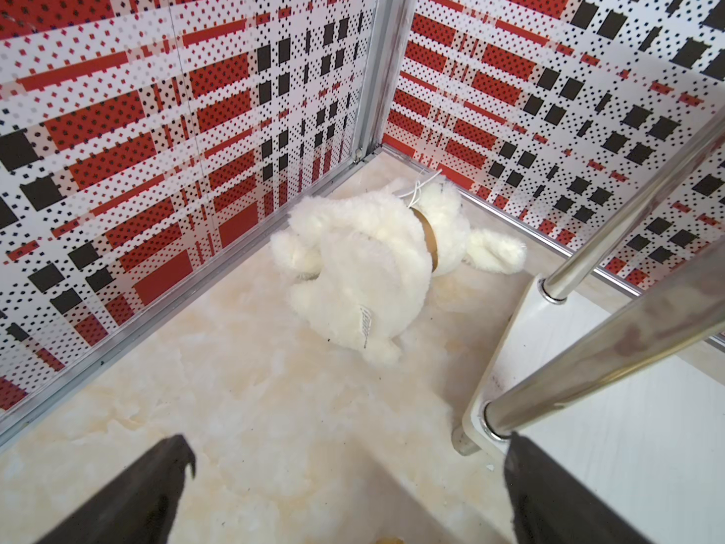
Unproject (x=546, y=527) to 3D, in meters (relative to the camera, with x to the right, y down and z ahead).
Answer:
(0.042, 0.055, 0.081)

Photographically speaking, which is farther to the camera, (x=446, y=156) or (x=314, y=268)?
(x=446, y=156)

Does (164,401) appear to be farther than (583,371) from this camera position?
Yes

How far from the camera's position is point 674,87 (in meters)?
0.391

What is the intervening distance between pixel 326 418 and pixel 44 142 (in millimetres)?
296

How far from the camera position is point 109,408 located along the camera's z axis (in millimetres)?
275

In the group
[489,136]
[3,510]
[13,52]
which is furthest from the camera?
[489,136]

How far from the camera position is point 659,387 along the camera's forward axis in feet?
1.068

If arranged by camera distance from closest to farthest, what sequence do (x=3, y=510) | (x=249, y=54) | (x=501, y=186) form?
(x=3, y=510)
(x=249, y=54)
(x=501, y=186)

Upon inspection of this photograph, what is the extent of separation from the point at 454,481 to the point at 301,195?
42.2cm

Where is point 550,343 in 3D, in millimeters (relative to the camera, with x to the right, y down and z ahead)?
(176, 63, 330)

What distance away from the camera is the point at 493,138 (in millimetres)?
526

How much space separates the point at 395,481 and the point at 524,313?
0.633ft

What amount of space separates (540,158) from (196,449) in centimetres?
55.2

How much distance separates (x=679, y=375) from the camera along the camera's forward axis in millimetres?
338

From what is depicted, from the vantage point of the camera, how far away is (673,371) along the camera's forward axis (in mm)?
340

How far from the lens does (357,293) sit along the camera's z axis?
0.279 metres

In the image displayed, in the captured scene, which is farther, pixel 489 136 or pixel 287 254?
pixel 489 136

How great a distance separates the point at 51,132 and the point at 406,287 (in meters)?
0.291

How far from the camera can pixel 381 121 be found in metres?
0.591

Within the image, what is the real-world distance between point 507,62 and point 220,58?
0.371 meters

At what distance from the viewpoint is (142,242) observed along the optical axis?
1.074 ft

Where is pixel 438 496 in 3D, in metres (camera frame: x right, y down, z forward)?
(0.064, 0.180, 0.296)
